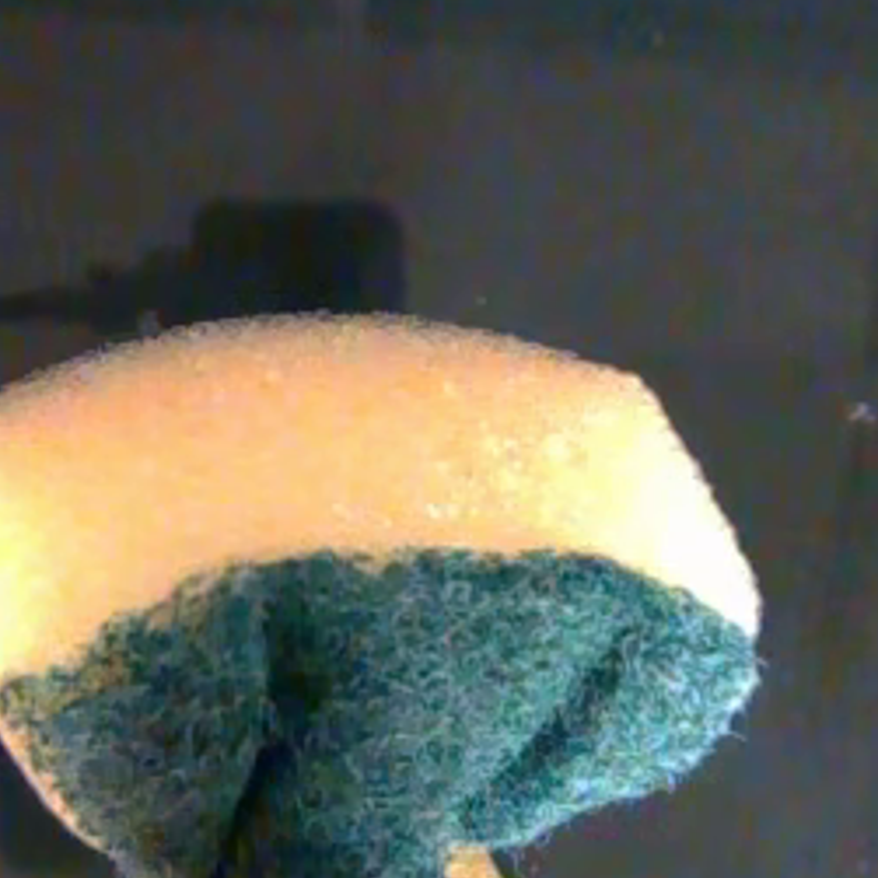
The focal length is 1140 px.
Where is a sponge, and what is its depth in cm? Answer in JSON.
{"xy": [344, 596], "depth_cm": 7.1}
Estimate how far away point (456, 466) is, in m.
0.074
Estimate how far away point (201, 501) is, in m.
0.072
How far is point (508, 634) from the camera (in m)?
0.074
